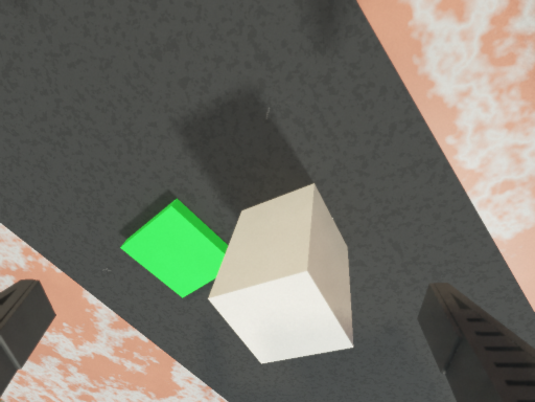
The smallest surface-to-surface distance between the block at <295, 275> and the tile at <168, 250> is 0.7 in.
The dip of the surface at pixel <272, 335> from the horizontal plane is 0 deg.
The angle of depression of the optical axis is 56 deg.
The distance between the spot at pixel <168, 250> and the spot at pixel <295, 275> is 4.2 in.
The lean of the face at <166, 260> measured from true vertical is 90 deg.
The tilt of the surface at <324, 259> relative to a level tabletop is 90 deg.
